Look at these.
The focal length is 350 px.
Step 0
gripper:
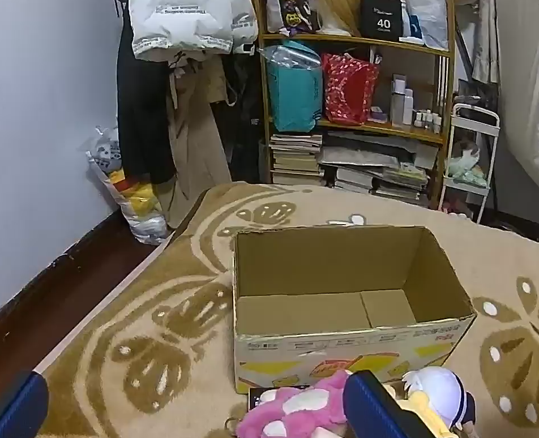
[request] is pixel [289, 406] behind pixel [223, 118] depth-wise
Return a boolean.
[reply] false
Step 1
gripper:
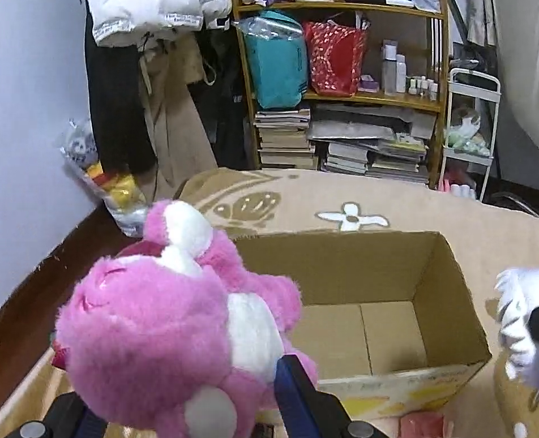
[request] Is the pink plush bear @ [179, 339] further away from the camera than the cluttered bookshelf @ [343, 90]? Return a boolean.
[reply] false
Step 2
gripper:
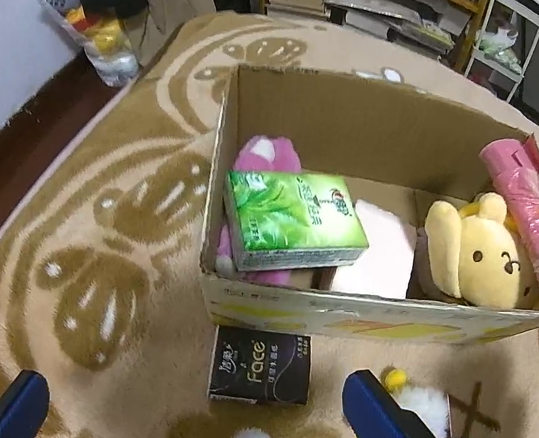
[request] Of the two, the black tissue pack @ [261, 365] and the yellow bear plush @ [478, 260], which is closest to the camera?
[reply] the yellow bear plush
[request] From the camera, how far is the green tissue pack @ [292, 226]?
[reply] It's 18.0 cm away.
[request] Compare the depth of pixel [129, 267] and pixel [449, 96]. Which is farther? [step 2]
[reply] Pixel [449, 96], it's more distant.
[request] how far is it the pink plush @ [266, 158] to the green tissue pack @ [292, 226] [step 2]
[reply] About 6.5 cm.
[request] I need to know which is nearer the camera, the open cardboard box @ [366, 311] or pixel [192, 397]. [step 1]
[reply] It's pixel [192, 397].
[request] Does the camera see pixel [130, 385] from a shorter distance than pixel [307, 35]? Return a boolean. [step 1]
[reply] true
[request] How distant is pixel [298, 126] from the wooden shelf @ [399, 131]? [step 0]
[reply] About 37.5 cm, straight-line.
